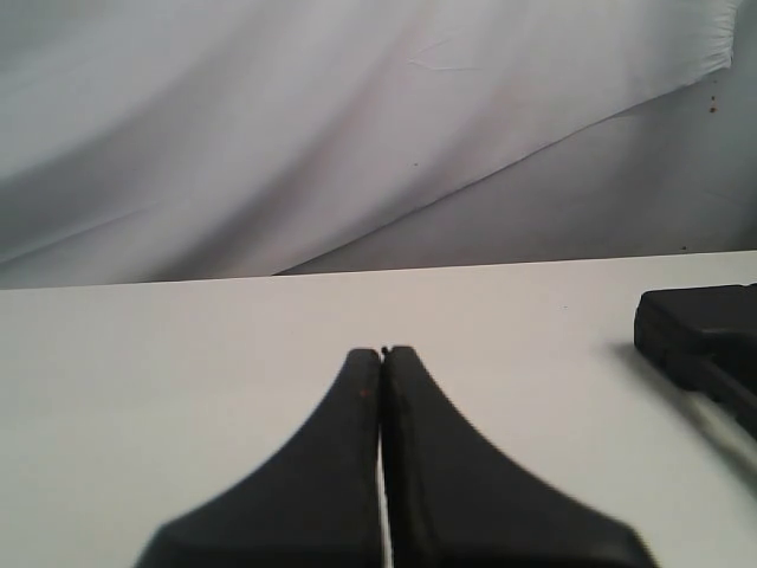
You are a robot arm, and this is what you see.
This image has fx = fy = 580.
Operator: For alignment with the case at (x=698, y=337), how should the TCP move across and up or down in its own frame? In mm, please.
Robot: Right: 253 millimetres, down: 151 millimetres
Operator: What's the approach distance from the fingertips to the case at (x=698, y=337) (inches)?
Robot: 12.3 inches
